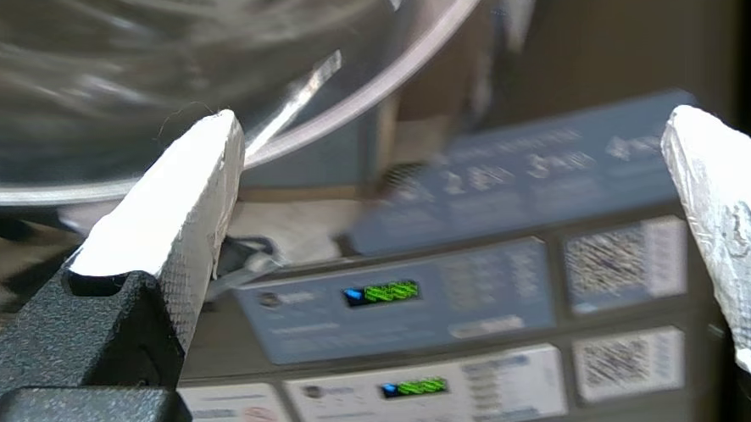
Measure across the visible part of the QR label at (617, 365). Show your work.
Real size ~ 10.7 cm
Opposite edges: (576, 372), (683, 356)
Apparent size = sqrt((683 - 576)**2 + (372 - 356)**2) = 108 px
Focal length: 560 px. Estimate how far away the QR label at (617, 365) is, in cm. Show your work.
Depth = focal length * real size / apparent size = 560 * 10.7 / 108 = 55.5 cm
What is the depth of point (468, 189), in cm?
44.5
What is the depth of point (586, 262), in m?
0.484
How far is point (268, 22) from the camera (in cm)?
41.9
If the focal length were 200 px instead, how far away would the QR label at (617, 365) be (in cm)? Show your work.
Depth = focal length * real size / apparent size = 200 * 10.7 / 108 = 19.8 cm
